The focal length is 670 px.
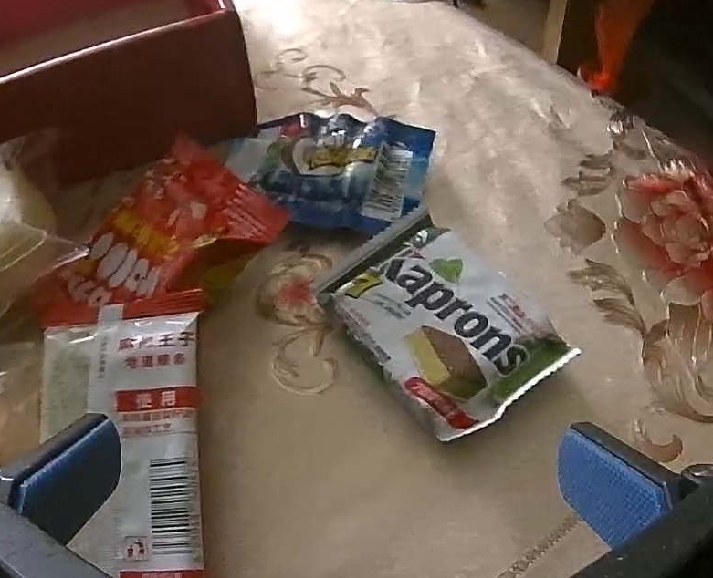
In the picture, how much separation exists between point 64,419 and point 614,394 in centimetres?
18.6

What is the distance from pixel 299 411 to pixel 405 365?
0.132 ft

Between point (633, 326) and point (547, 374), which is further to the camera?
point (633, 326)

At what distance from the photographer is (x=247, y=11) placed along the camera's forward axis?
1.259 feet

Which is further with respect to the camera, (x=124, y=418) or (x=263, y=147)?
(x=263, y=147)

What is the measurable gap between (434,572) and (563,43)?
0.40 meters

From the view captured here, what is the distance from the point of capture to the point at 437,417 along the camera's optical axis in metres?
0.21

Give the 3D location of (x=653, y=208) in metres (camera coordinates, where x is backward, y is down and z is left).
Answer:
(-0.274, -0.034, -0.128)

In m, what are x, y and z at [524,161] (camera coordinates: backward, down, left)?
(-0.293, -0.056, -0.075)

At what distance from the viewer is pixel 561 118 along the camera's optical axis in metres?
0.31

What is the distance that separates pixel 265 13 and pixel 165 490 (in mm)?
292

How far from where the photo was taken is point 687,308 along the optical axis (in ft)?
0.80

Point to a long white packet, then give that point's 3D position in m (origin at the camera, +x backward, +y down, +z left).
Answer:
[154, 431], at (-0.202, 0.044, 0.062)

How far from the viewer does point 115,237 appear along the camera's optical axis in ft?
0.84

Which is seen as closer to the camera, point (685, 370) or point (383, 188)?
point (685, 370)

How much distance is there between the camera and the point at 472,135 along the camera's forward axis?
304 mm

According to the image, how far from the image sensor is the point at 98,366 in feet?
0.70

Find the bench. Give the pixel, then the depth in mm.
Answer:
[529, 167], 290 mm

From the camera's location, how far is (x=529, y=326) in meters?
0.23
